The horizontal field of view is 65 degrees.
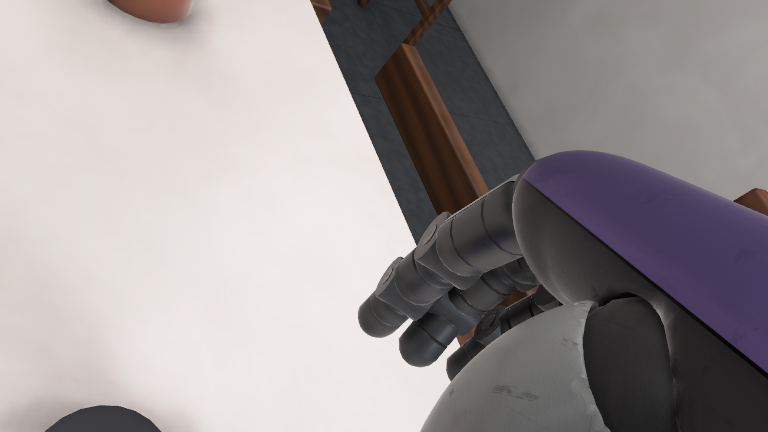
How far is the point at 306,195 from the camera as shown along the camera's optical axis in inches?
25.48

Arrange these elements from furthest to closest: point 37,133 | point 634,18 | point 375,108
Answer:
point 634,18
point 375,108
point 37,133

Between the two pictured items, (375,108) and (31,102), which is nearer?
(31,102)

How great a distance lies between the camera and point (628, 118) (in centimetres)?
243.8

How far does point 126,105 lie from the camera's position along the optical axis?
57.3 centimetres

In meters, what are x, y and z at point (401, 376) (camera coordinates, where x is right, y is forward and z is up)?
(0.017, 0.583, -0.154)

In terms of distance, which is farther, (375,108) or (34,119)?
(375,108)

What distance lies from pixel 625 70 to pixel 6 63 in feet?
7.77

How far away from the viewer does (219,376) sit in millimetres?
475

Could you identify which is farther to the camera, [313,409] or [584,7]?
[584,7]

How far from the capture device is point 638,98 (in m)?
2.41

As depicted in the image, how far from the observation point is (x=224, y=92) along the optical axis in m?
0.66

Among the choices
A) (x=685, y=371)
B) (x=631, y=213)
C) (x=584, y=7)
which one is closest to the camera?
(x=685, y=371)

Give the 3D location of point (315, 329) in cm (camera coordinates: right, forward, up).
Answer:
(-6.2, 55.5, -10.4)

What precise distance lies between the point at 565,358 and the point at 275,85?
64.9 centimetres

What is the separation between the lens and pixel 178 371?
0.46 meters

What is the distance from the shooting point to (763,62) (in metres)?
2.08

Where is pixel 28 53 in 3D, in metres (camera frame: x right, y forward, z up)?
(-0.317, 0.542, 0.145)

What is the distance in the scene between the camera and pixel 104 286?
46.2 cm

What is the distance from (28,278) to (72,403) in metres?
0.10

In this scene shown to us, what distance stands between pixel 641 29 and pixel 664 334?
2.60 meters

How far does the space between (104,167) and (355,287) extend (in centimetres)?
25.7

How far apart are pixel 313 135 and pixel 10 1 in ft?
1.05
